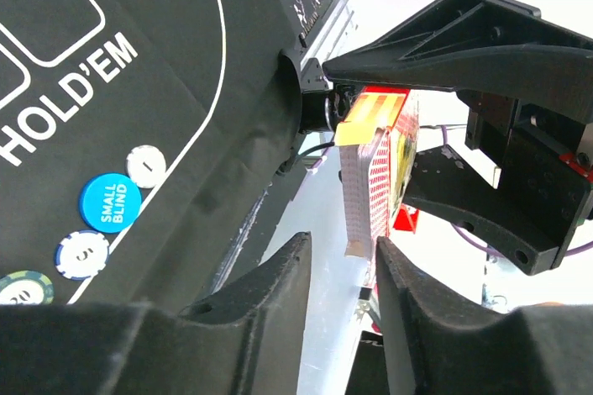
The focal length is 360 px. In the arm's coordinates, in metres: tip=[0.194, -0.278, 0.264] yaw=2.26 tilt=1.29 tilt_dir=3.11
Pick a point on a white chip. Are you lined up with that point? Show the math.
White chip: pixel (147, 165)
Where the gripper would land if it went straight down: (341, 239)
Gap right in the picture ≈ 0.098 m, ignoring height (the point only appears left of the landing spot because of the viewpoint)
Gap up in the picture ≈ 0.033 m
Picture right, in the arm's axes = (cos(yaw), sin(yaw)) = (cos(2.26), sin(2.26)) = (-0.636, 0.772)
Picture up, in the arm's axes = (-sin(yaw), cos(yaw)) = (-0.772, -0.636)
Move = gap right × picture right + gap up × picture up = 0.098 × (-0.636, 0.772) + 0.033 × (-0.772, -0.636) = (-0.088, 0.055) m
Target = tip + move = (0.194, -0.278) + (-0.088, 0.055) = (0.106, -0.223) m
Distance to move = √((-0.088)² + 0.055²) = 0.104 m
Lined up (within 0.02 m)? 0.104 ≥ 0.02, so no
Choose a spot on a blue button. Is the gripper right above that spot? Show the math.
Blue button: pixel (109, 201)
Where the gripper would land if it went straight down: (341, 239)
Gap right in the picture ≈ 0.062 m, ignoring height (the point only appears left of the landing spot because of the viewpoint)
Gap up in the picture ≈ 0.002 m
Picture right, in the arm's axes = (cos(yaw), sin(yaw)) = (cos(2.26), sin(2.26)) = (-0.636, 0.772)
Picture up, in the arm's axes = (-sin(yaw), cos(yaw)) = (-0.772, -0.636)
Move = gap right × picture right + gap up × picture up = 0.062 × (-0.636, 0.772) + 0.002 × (-0.772, -0.636) = (-0.041, 0.047) m
Target = tip + move = (0.194, -0.278) + (-0.041, 0.047) = (0.153, -0.231) m
Distance to move = √((-0.041)² + 0.047²) = 0.062 m
Lined up (within 0.02 m)? 0.062 ≥ 0.02, so no
